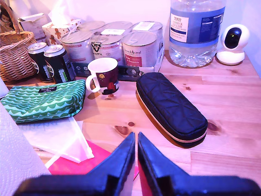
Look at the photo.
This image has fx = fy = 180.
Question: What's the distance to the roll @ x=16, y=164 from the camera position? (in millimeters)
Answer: roughly 208 millimeters

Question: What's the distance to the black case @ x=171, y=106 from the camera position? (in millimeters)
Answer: roughly 400 millimeters

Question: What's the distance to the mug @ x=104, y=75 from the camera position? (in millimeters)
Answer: roughly 485 millimeters

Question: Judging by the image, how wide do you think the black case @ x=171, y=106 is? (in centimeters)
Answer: roughly 9.6 centimeters

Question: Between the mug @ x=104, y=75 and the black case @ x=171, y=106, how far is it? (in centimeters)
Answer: roughly 19.7 centimeters

